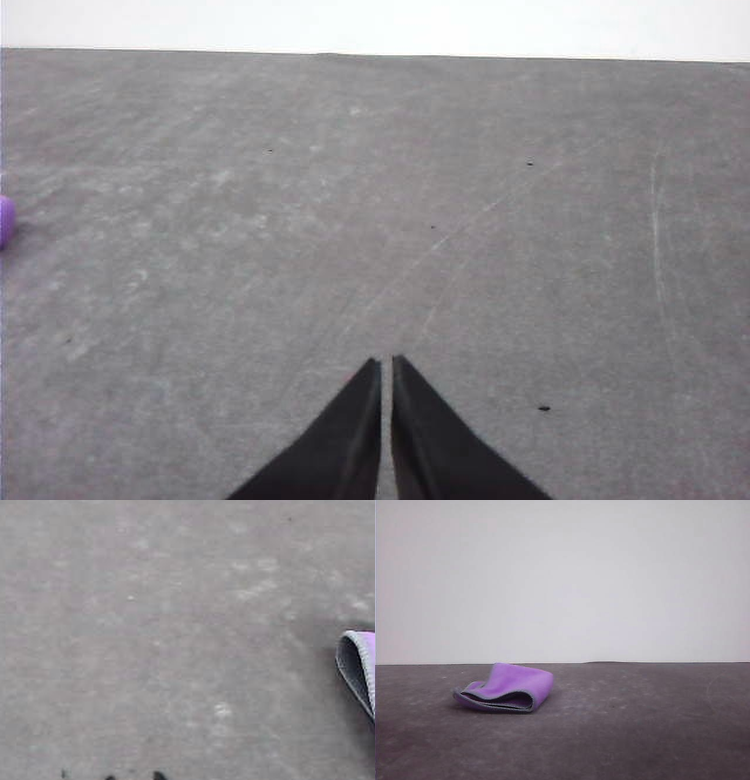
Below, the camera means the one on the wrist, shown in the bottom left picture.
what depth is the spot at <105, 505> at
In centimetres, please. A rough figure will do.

45 centimetres from the camera.

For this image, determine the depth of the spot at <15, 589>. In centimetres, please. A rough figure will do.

Maybe 35 centimetres.

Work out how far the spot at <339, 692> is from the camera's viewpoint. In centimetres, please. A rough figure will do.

The camera is 33 centimetres from the spot at <339, 692>.

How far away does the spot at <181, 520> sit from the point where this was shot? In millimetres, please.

456 millimetres from the camera.

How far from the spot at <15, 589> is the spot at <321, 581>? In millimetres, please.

I'd say 199 millimetres.

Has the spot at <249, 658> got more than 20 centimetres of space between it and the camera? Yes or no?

yes

